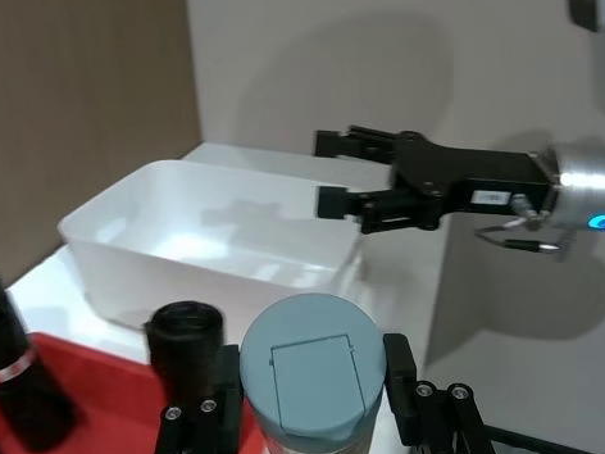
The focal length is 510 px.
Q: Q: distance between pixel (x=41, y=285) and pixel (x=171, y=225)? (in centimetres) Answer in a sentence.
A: As the crow flies, pixel (x=41, y=285) to pixel (x=171, y=225) is 17.2 centimetres.
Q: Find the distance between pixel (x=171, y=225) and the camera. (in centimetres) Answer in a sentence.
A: From the viewpoint of this photo, pixel (x=171, y=225) is 67.4 centimetres away.
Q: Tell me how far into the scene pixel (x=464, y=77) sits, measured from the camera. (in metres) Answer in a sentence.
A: The distance from the camera to pixel (x=464, y=77) is 0.770 metres.
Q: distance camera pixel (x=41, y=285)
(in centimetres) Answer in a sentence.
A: Looking through the camera, pixel (x=41, y=285) is about 61.2 centimetres away.
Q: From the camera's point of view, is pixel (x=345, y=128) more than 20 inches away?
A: yes
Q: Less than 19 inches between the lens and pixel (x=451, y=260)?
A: no
